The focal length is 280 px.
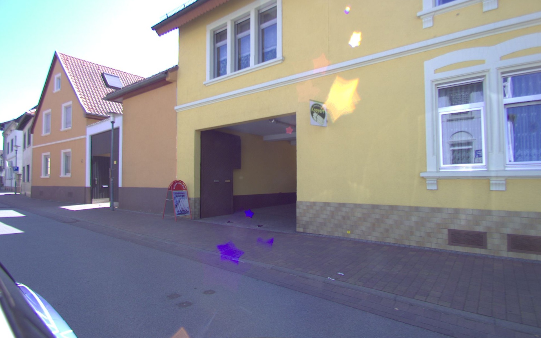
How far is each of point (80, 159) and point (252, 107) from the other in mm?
14108

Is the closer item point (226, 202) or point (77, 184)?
point (226, 202)

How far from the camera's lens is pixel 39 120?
21.6 meters

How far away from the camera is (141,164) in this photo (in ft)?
41.3

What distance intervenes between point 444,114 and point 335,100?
2409mm

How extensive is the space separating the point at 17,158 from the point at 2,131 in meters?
19.7

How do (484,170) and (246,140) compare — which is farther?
(246,140)

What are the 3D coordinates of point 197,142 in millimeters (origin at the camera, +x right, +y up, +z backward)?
(-2578, 918, -10471)

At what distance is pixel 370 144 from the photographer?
657 centimetres

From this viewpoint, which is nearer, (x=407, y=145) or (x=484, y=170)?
(x=484, y=170)

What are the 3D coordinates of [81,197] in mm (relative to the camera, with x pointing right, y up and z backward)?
(-11222, -1748, -17077)

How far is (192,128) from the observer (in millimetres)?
10496

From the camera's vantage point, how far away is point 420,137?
5965mm

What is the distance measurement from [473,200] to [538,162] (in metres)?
1.17

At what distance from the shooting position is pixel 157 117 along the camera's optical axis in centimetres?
1187

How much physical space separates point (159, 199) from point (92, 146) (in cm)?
820

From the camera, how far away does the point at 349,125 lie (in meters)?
6.89

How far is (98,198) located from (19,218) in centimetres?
628

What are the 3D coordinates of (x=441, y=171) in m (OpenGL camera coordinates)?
(3.51, -0.06, -5.64)

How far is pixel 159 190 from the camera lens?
1155 cm

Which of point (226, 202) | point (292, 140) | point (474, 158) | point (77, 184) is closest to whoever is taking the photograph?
point (474, 158)

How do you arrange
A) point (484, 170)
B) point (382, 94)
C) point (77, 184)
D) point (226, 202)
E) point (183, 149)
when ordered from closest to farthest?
point (484, 170) < point (382, 94) < point (183, 149) < point (226, 202) < point (77, 184)

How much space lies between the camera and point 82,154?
56.5 ft
